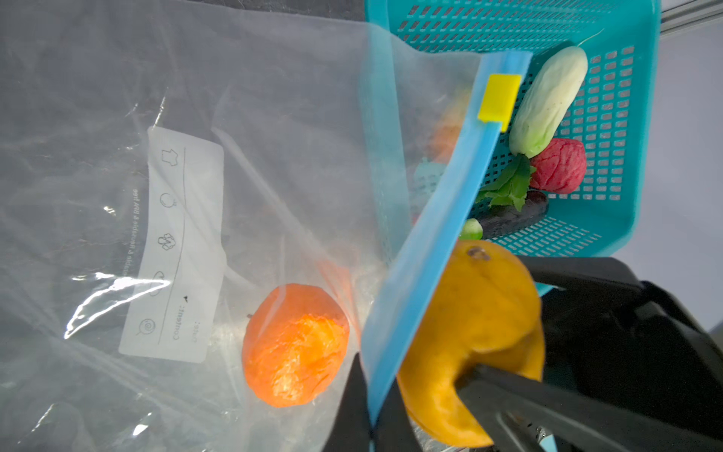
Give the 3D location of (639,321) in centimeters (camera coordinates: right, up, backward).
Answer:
(12.7, -4.3, -11.8)

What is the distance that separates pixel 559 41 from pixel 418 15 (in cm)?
22.9

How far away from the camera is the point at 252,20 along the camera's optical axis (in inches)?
7.79

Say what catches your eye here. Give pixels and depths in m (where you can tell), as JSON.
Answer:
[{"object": "zipper", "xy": [434, 227]}, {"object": "dark eggplant", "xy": [512, 215], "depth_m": 0.317}, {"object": "white-green cabbage", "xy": [548, 102], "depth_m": 0.297}, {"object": "white label", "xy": [176, 242], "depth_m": 0.200}]

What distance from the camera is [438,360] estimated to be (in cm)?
8.8

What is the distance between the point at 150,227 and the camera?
19.1 cm

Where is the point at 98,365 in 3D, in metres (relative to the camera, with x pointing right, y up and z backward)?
(-0.202, -0.101, -0.191)

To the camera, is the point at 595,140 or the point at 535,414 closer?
the point at 535,414

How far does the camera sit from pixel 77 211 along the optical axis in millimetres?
173

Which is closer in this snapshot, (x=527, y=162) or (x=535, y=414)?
(x=535, y=414)

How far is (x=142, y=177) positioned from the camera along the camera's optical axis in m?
0.184

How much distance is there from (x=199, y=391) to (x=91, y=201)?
0.167 meters

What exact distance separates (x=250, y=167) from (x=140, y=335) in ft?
0.496

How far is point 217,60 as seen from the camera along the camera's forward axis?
0.631 ft

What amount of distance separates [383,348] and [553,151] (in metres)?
0.352

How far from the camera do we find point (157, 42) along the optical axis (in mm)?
176

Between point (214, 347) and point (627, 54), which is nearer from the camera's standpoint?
point (214, 347)

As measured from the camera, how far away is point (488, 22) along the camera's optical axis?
0.217 meters
